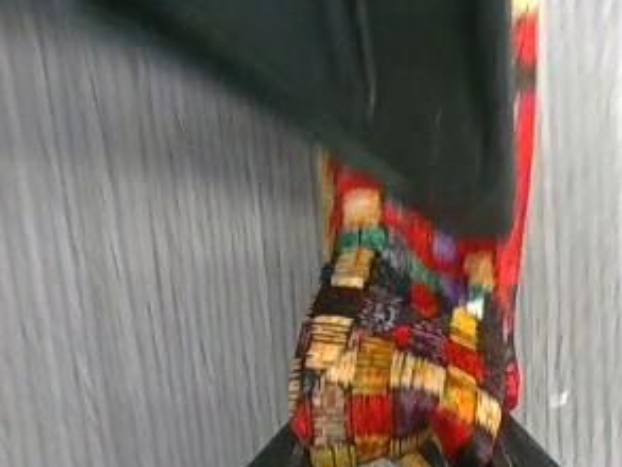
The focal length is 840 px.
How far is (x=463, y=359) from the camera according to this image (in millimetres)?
125

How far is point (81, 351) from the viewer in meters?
0.186

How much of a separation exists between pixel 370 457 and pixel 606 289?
0.074 meters

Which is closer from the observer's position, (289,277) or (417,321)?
(417,321)

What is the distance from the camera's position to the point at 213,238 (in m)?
0.179

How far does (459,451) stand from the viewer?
11.8 centimetres

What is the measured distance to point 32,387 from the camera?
0.619 feet

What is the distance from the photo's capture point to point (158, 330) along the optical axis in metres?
0.183

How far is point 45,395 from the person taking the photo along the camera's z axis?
0.188 metres

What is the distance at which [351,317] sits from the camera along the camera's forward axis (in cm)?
12.7

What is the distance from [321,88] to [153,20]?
0.026 metres

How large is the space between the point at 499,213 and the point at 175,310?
0.253 feet

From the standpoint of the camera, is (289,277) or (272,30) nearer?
(272,30)

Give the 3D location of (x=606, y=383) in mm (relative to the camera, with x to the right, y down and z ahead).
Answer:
(63, 32, 169)

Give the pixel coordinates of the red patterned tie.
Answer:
(393, 366)

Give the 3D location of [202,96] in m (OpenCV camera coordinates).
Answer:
(-0.021, -0.027, 0.176)

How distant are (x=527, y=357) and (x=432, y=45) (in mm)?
78
